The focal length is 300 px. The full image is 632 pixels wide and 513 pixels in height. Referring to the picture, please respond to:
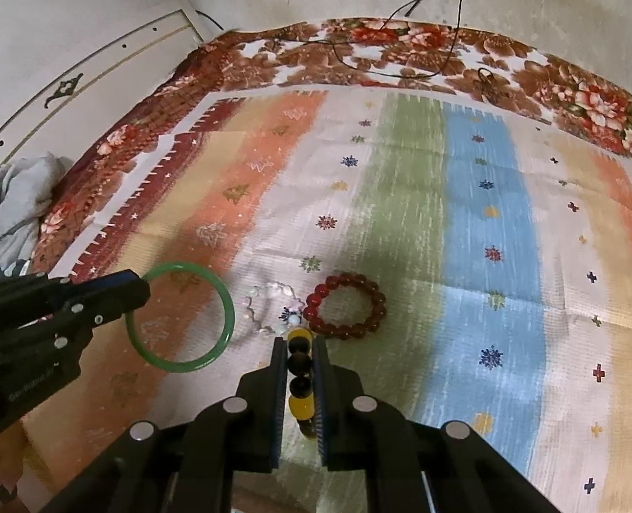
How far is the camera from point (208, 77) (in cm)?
69.9

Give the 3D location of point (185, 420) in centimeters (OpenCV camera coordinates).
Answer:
(-11.4, 14.4, 21.8)

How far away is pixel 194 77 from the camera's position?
0.721 m

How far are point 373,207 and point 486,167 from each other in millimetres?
194

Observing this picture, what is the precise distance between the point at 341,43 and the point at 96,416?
941 millimetres

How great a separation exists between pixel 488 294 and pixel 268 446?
269 millimetres

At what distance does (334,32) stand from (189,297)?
2.835ft

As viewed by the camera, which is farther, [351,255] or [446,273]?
[351,255]

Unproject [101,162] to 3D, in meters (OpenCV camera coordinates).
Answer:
(-0.476, -0.222, 0.526)

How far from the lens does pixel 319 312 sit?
0.274 m

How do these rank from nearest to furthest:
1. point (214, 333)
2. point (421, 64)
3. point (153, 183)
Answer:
point (214, 333)
point (153, 183)
point (421, 64)

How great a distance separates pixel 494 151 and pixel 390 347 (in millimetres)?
356

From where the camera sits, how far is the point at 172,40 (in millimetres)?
781

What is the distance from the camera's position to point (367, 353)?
0.245m

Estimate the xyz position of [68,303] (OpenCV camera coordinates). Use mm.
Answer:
(-128, 22, 115)

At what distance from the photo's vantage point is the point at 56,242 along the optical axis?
38.5 cm

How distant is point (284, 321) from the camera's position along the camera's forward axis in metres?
0.272

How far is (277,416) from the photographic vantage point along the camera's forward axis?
0.073 m

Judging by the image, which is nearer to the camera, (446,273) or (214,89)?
(446,273)

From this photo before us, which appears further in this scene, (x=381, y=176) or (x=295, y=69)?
(x=295, y=69)

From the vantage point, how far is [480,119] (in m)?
0.444

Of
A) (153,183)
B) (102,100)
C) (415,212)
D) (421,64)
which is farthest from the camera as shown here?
(102,100)

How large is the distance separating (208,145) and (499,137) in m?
0.503
